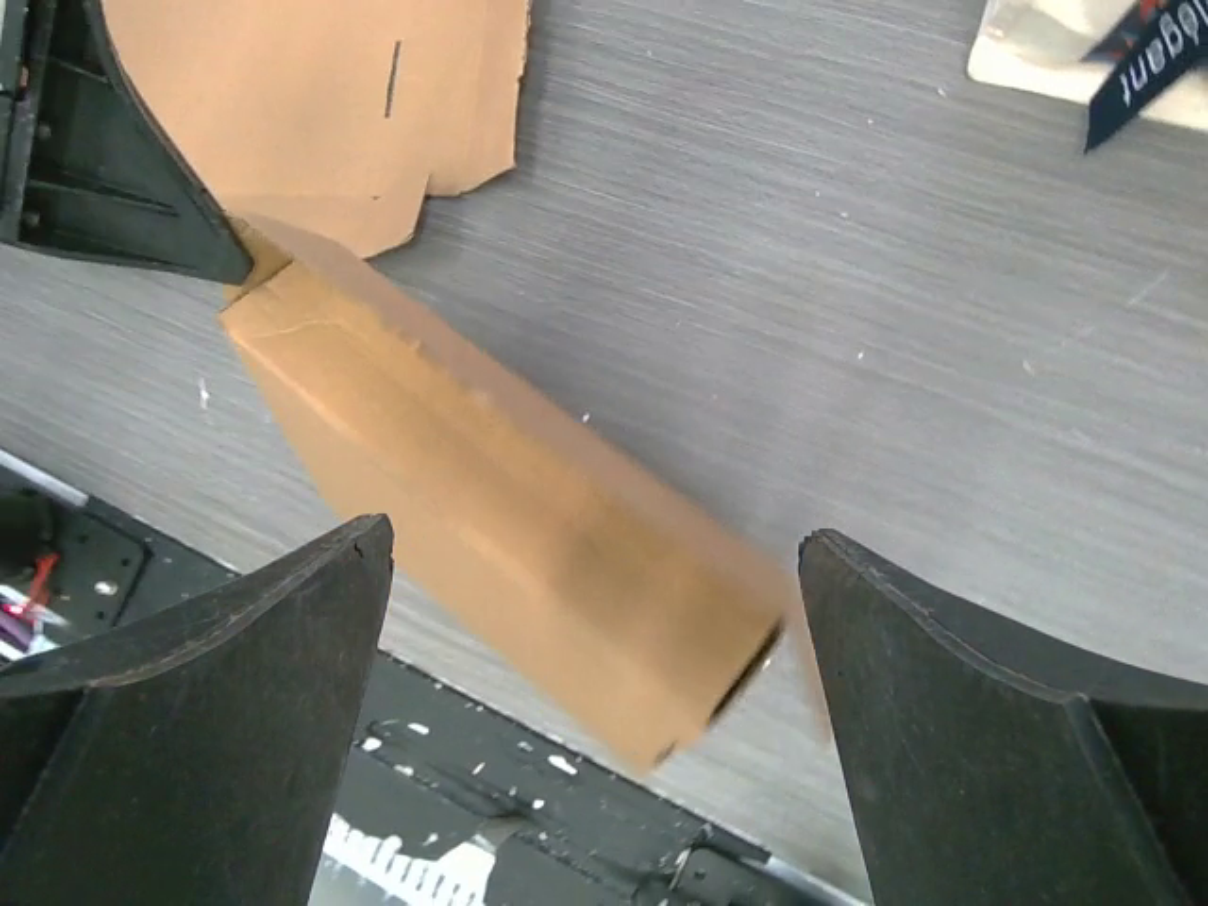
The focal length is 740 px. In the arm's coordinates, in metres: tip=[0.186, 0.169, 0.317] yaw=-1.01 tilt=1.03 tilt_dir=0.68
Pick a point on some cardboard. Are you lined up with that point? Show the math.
Cardboard: at (635, 612)
Where the gripper would land if it went straight down: (661, 549)
Offset right in the image ≈ -0.009 m
Offset up in the image ≈ -0.022 m
Image right, in the arm's axes = (cos(yaw), sin(yaw)) = (cos(-1.01), sin(-1.01)) = (0.532, -0.847)
Image up, in the arm's axes = (-sin(yaw), cos(yaw)) = (0.847, 0.532)
Move = offset right · image right + offset up · image up = -0.009 · (0.532, -0.847) + (-0.022) · (0.847, 0.532) = (-0.023, -0.004) m
Goal = tip + move = (0.186, 0.169) + (-0.023, -0.004) = (0.163, 0.165) m
Distance to move = √((-0.023)² + (-0.004)²) = 0.023 m
Lined up (within 0.02 m)? 0.023 ≥ 0.02, so no
